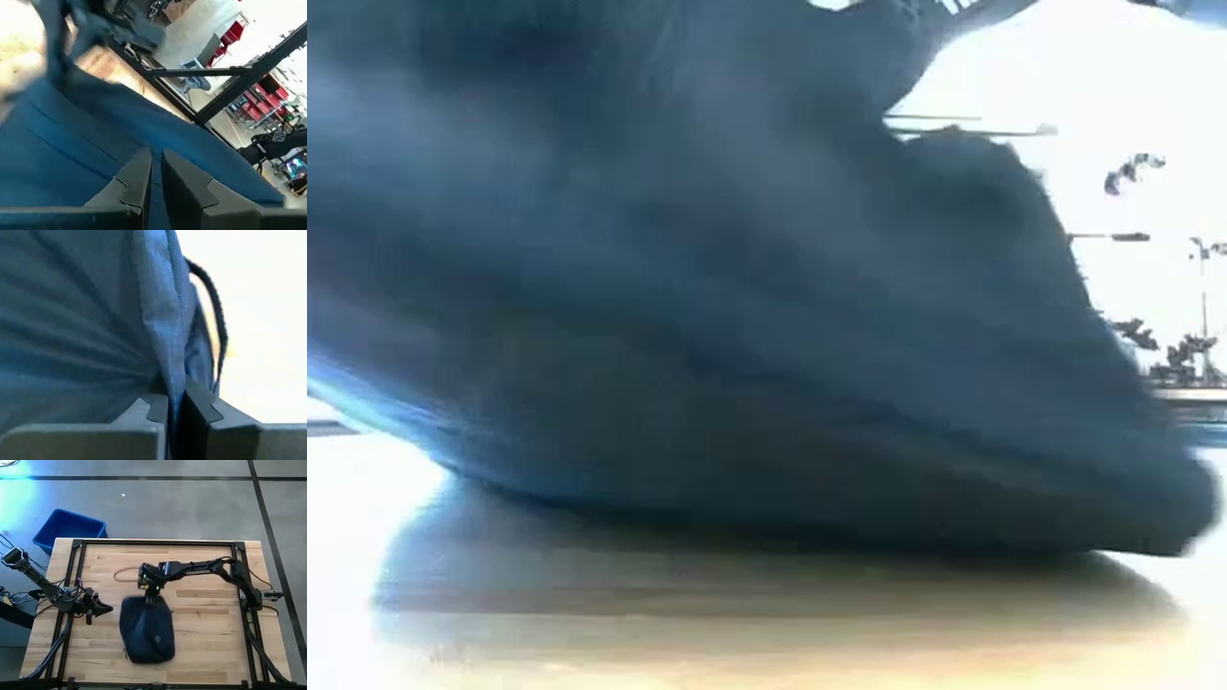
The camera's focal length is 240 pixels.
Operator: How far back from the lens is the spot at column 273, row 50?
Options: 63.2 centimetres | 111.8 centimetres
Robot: 63.2 centimetres
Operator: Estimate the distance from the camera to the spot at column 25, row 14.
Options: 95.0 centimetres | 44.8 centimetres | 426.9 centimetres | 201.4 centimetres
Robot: 44.8 centimetres
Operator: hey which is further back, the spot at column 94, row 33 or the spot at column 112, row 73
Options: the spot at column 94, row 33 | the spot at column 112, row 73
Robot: the spot at column 112, row 73
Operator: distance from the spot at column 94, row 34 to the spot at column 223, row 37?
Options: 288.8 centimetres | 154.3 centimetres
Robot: 288.8 centimetres
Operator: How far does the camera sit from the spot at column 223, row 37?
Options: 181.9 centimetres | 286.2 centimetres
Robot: 286.2 centimetres
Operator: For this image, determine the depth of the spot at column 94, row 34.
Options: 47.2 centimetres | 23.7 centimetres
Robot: 23.7 centimetres
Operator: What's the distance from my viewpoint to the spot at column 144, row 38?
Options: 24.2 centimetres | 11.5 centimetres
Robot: 24.2 centimetres
